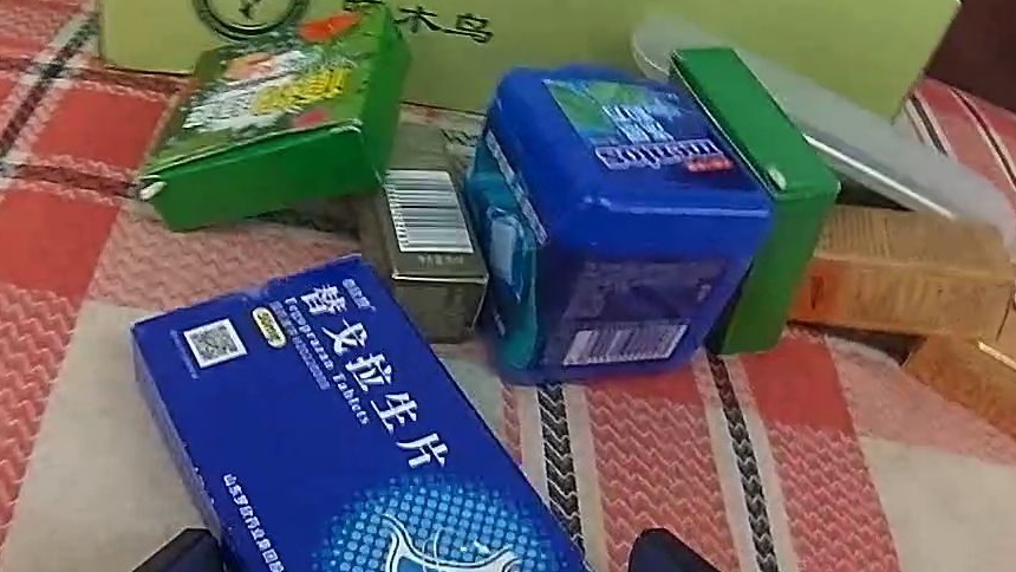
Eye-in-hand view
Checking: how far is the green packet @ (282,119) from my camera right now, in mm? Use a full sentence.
Relative to the camera, the green packet @ (282,119) sits at a depth of 202mm.
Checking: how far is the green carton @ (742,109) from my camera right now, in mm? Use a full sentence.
Relative to the camera, the green carton @ (742,109) sits at a depth of 206mm.
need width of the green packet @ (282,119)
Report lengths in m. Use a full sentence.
The width of the green packet @ (282,119) is 0.065m.
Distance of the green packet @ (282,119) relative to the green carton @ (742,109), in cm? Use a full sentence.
Between the green carton @ (742,109) and the green packet @ (282,119), the distance is 11.4cm.
